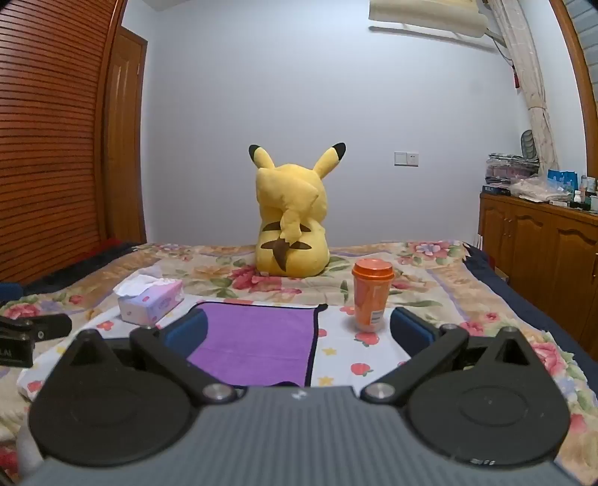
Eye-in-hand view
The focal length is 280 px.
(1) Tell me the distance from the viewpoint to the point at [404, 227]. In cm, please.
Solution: It's about 182.1 centimetres away.
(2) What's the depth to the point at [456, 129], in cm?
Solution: Its depth is about 158.9 centimetres.
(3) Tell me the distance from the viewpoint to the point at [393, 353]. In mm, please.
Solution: Approximately 444 millimetres.
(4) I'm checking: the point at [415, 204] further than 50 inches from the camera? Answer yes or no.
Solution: Yes.
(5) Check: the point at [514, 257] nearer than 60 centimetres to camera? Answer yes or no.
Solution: No.
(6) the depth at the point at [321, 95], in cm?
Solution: It's roughly 165.9 centimetres from the lens.
